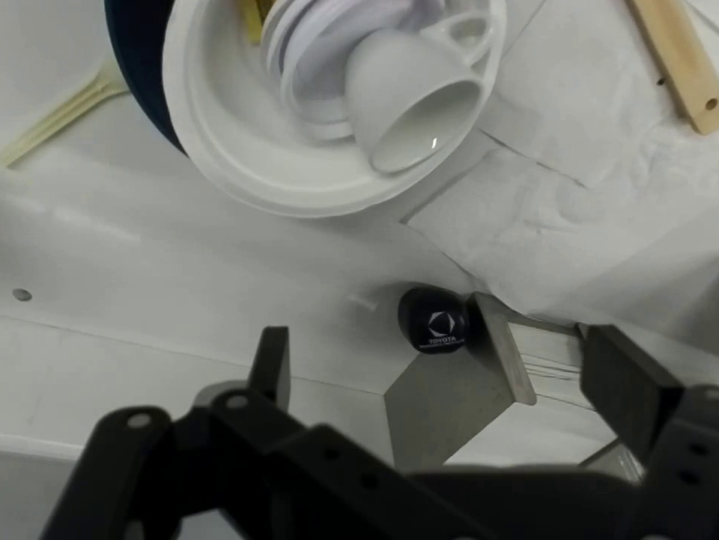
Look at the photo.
* **pixel (x=305, y=368) depth:** 516 millimetres.
* **the black puck at (x=431, y=320) depth value:** 424 millimetres.
* **the counter at (x=175, y=277) distance to camera:** 419 millimetres.
* **camera range to the napkin holder at (x=451, y=397):** 459 millimetres.
* **pixel (x=566, y=46) depth estimate:** 326 millimetres.
* **pixel (x=148, y=142) depth:** 338 millimetres.
